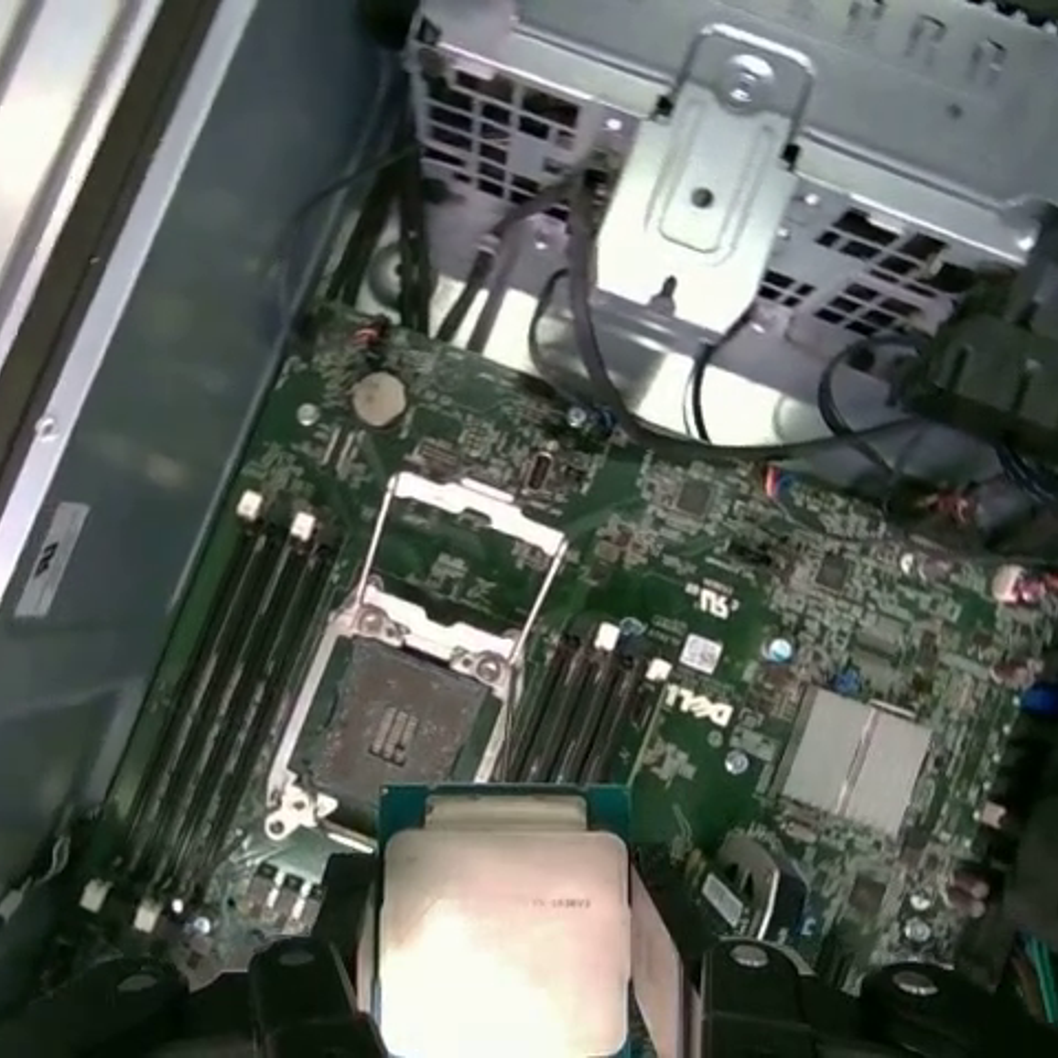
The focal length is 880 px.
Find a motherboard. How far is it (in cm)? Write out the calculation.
Position in the image: (455, 585)
Endpoints: (186, 597), (952, 870)
Size in the image = sqrt((952 - 186)^2 + (870 - 597)^2) = 813 px
True size ≈ 29.9 cm
Distance = focal length * true size / size in the image = 880 * 29.9 / 813 = 32.4 cm
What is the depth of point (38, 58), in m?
0.358
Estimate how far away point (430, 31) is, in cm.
26.2
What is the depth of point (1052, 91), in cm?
24.3
